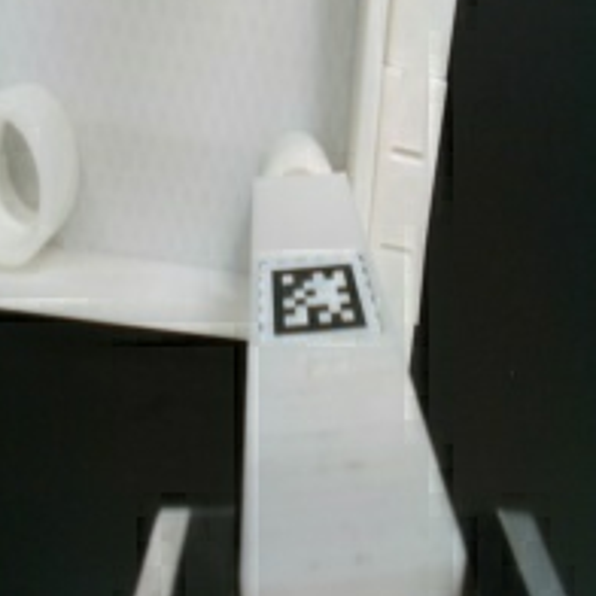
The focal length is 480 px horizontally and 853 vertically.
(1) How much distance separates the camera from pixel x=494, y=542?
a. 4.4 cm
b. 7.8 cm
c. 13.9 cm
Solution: b
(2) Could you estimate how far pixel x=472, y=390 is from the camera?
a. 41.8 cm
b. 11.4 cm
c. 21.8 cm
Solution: c
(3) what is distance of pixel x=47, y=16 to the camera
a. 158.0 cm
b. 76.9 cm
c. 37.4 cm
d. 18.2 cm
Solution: d
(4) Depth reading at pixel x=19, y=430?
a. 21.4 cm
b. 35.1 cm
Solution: a
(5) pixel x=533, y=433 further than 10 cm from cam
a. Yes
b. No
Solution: a
